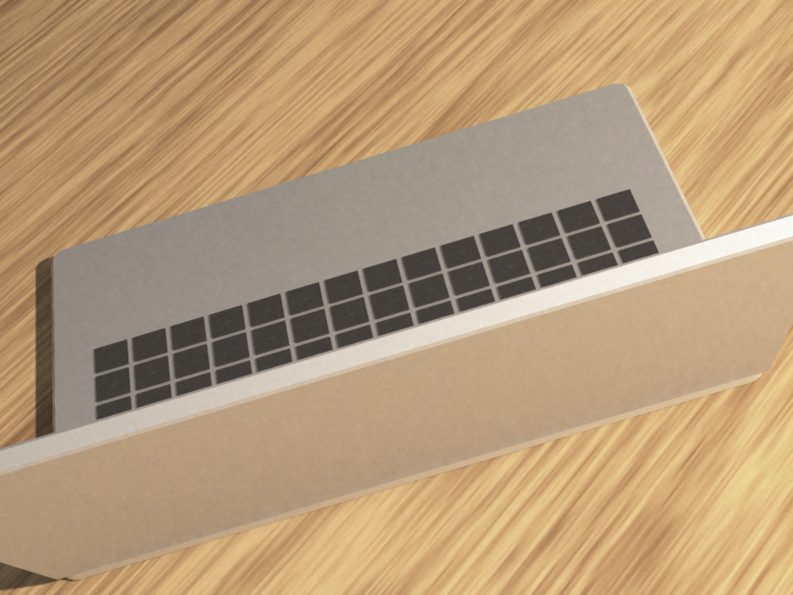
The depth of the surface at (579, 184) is 74.4 cm.
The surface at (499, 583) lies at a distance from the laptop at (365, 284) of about 17.7 cm.
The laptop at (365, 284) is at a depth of 73.0 cm.
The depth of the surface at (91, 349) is 74.3 cm.
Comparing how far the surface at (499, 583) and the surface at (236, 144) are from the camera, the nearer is the surface at (499, 583).
